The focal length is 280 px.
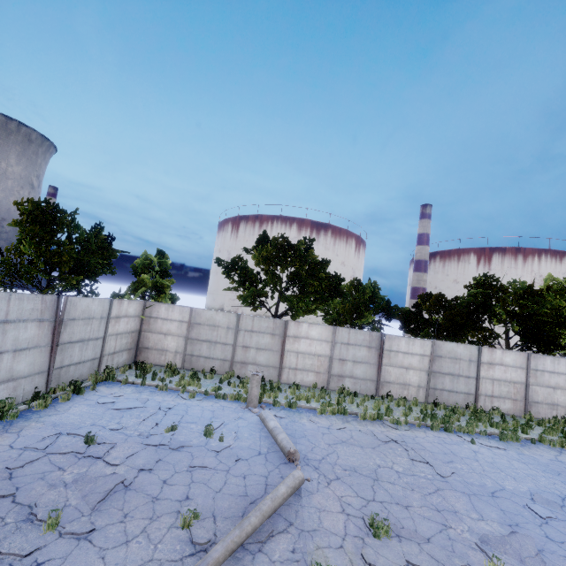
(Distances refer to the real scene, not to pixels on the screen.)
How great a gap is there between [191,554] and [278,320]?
40.5 ft

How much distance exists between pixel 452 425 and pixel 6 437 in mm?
16191

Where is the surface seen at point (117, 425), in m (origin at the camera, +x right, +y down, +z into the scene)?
(-5.28, 4.55, 9.01)

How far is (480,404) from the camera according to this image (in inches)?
653

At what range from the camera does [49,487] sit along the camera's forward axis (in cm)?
599

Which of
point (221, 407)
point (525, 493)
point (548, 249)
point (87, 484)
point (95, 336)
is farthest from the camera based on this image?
point (548, 249)

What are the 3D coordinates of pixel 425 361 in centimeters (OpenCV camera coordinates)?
(841, 461, 1666)

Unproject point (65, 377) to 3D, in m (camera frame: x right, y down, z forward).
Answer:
(-8.83, 3.82, 11.47)

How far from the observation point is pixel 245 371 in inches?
661

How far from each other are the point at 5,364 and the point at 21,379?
90 centimetres

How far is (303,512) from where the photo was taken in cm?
628

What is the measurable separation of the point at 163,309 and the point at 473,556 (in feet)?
53.9

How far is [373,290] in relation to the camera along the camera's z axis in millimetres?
22688

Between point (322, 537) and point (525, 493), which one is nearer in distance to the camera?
point (322, 537)

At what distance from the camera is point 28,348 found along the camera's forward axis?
978 cm

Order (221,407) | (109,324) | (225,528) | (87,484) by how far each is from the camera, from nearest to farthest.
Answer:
(225,528), (87,484), (221,407), (109,324)

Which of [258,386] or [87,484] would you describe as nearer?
[87,484]

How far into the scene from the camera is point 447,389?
54.6 feet

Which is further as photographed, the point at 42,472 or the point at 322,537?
the point at 42,472

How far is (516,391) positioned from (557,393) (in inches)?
93.6

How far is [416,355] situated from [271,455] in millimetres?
11611

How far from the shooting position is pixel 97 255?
15.2 m

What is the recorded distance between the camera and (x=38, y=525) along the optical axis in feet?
16.6
